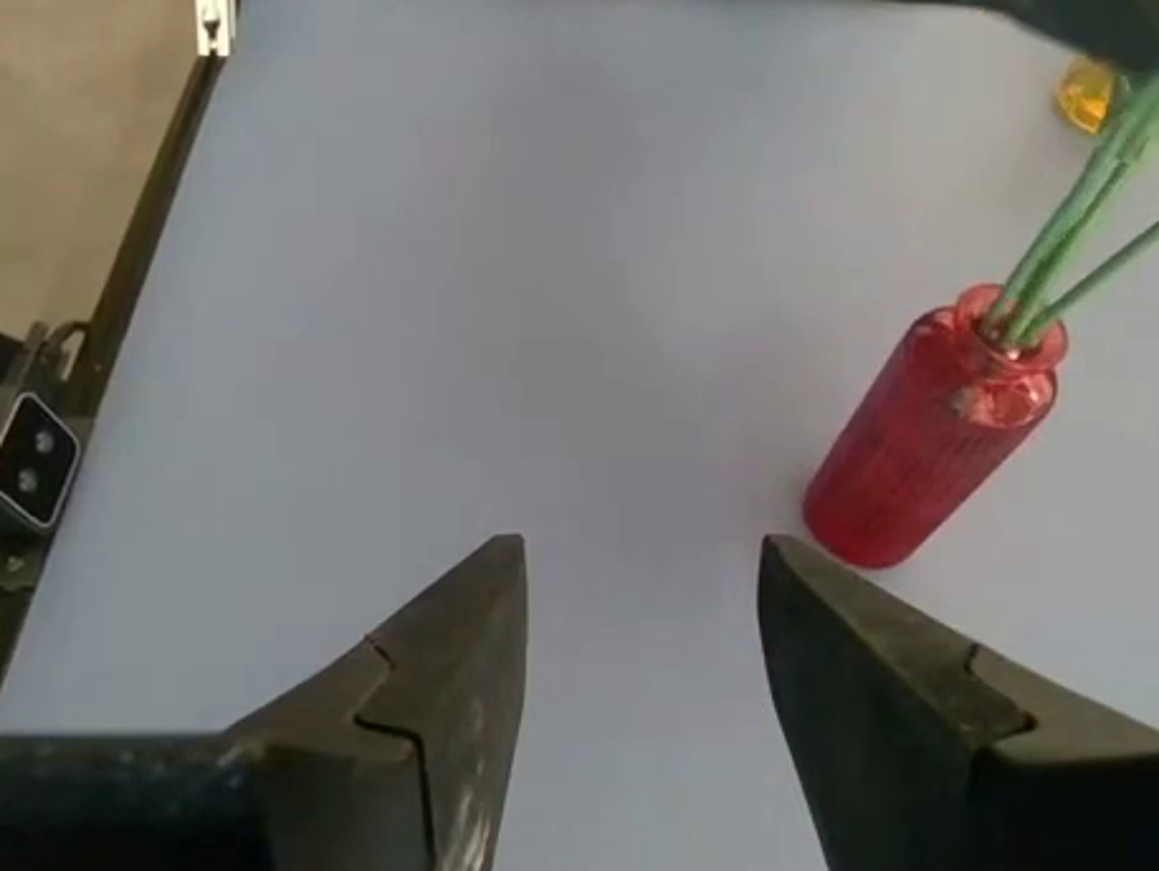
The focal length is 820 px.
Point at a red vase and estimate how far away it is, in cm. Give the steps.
Pixel: (960, 393)
Edges: (874, 384), (991, 472)
Size in the image = √((991 - 874)² + (472 - 384)²) = 146 px
Actual size ≈ 4.8 cm
Depth = focal length × actual size / size in the image = 820 × 4.8 / 146 = 27.0 cm
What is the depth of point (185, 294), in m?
0.405
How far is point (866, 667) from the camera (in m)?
0.074
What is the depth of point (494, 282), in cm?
42.1
